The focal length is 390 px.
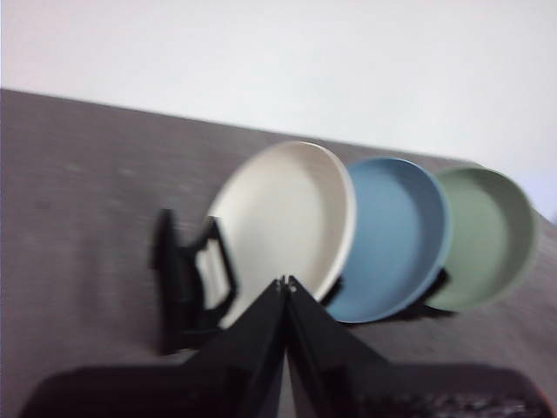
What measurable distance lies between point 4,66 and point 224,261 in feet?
1.636

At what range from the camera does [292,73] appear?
30.06 inches

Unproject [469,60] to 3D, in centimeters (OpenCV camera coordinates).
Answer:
(40.5, -32.8, 87.3)

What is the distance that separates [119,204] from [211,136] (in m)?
0.269

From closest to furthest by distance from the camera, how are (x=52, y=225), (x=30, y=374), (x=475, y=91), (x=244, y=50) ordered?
(x=30, y=374)
(x=52, y=225)
(x=244, y=50)
(x=475, y=91)

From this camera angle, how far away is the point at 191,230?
516 millimetres

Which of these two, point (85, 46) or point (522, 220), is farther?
point (85, 46)

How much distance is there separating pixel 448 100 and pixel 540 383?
63.8cm

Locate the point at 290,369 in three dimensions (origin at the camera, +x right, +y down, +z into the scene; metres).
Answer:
(0.001, 0.046, 0.113)

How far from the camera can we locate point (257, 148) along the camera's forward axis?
29.78 inches

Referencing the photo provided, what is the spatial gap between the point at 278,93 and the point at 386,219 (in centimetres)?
42.2

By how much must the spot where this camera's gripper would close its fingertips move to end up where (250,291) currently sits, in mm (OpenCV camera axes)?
(-36, 58, 279)

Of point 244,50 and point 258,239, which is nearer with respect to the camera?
point 258,239

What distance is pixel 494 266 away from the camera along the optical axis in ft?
1.634

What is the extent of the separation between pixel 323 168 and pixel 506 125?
0.871m

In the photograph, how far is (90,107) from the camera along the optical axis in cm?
66.3

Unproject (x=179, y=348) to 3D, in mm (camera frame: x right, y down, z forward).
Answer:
(-100, 132, 377)

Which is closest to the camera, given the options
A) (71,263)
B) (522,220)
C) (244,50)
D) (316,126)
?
(71,263)

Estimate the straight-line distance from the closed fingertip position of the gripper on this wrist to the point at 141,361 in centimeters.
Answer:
28.2

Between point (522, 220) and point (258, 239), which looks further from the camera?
point (522, 220)

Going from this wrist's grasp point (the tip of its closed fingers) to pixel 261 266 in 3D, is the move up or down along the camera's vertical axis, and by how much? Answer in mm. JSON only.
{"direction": "down", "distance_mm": 33}

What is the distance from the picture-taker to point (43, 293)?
376mm

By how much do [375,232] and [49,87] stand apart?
1.841 ft

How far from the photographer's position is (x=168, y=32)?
25.42 inches

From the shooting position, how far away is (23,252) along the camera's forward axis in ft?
1.318

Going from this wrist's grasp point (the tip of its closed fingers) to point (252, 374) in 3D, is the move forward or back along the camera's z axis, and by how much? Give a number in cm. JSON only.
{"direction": "back", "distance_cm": 5.7}

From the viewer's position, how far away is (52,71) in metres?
0.625
